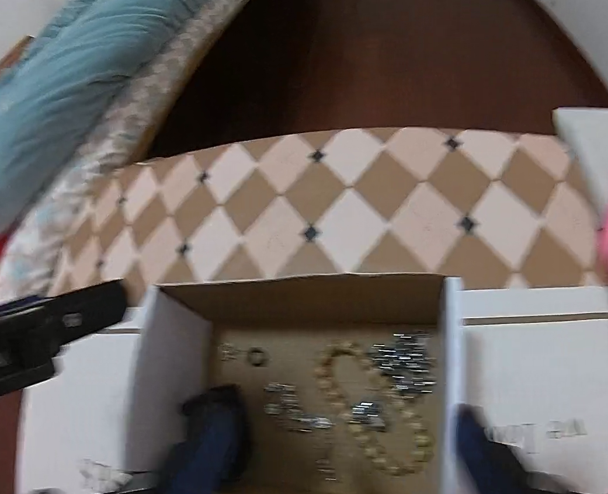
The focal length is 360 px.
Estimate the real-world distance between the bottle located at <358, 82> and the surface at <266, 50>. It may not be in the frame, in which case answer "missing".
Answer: missing
How far off is the surface at <376, 11> from whoever took this picture?
Answer: Approx. 1.372 m.
Point to an open cardboard box, then give the depth in m. It may not be in the frame, in which case answer "missing".
Answer: <180, 362>, 0.227 m
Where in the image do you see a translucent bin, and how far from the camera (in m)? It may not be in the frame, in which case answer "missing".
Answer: missing
